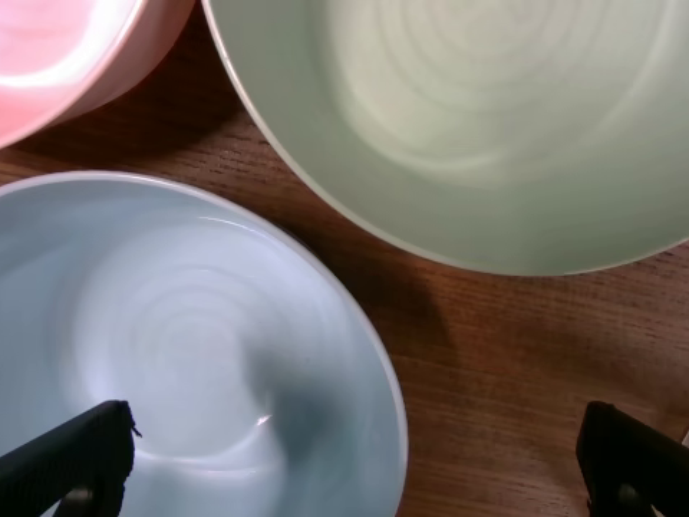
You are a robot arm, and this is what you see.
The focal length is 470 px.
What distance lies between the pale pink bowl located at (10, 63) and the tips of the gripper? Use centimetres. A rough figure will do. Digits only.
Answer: 13
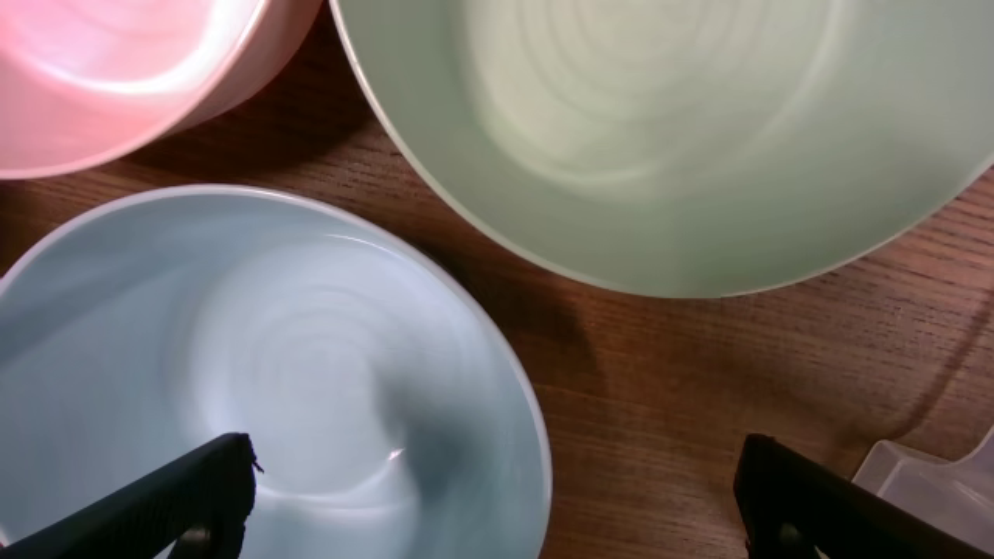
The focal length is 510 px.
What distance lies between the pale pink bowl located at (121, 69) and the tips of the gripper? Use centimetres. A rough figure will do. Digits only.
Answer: 13
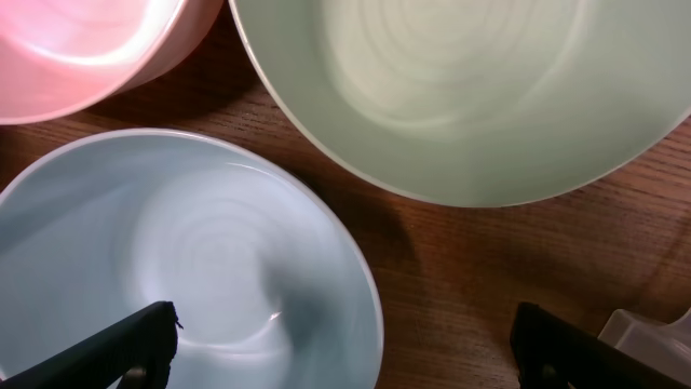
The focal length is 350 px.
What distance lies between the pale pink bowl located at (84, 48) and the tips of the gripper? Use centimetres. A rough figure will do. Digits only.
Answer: 13
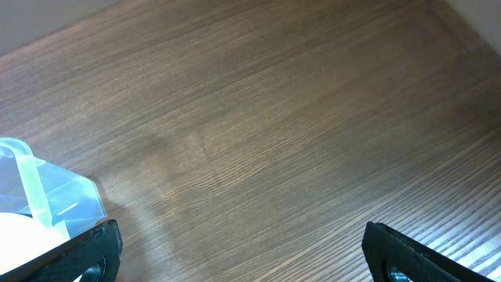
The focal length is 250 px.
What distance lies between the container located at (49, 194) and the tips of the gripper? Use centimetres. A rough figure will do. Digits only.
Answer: 26
